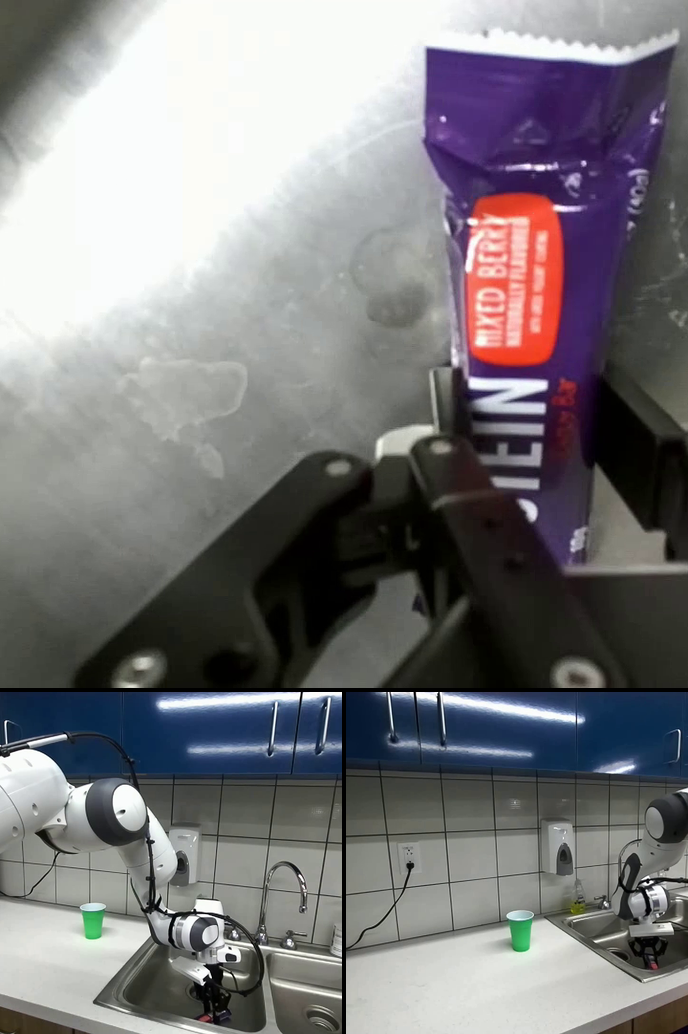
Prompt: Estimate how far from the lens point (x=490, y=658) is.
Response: 7.9 cm.

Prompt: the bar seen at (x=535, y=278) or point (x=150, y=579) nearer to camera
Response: the bar seen at (x=535, y=278)

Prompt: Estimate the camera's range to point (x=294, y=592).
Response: It's roughly 9.8 cm from the lens.

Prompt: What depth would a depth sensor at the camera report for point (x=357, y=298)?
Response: 16.7 cm.

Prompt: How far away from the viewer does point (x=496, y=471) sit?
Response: Estimated at 15.0 cm.

